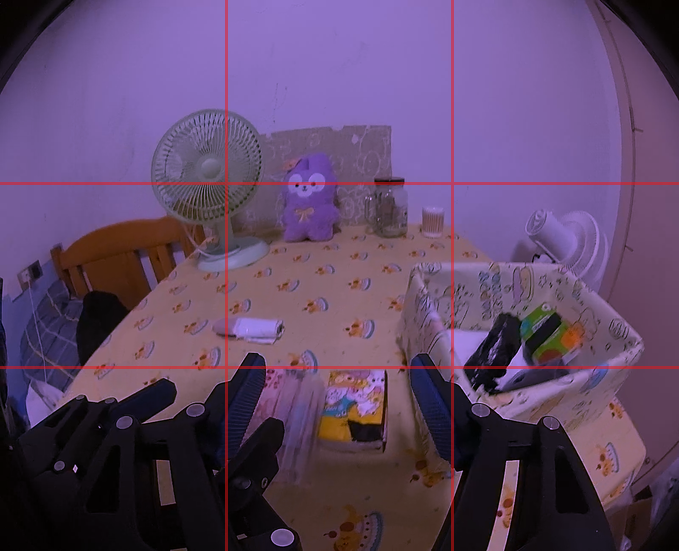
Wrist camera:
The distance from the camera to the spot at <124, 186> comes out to 24 inches.
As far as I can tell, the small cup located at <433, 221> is 23 inches from the camera.
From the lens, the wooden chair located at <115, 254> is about 27 inches away.
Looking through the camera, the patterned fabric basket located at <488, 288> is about 9 inches away.
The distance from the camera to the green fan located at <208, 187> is 15 inches.
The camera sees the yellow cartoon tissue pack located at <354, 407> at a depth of 7 inches.
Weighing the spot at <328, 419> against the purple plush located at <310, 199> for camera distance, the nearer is the spot at <328, 419>.
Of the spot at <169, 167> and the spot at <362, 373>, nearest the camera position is the spot at <362, 373>.
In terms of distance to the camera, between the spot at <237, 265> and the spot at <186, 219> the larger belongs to the spot at <237, 265>.
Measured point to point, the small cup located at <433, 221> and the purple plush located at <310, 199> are 12 inches apart.
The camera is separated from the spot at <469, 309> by 9 inches.
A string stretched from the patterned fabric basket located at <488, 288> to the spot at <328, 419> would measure 8 inches.
